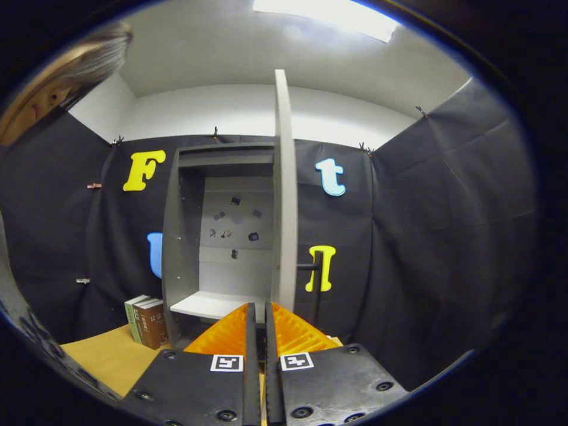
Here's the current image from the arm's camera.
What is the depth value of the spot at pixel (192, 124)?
Roughly 993 millimetres from the viewpoint.

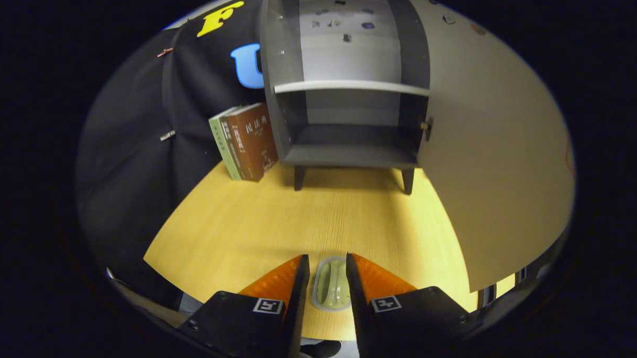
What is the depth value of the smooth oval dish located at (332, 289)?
Roughly 237 millimetres from the viewpoint.

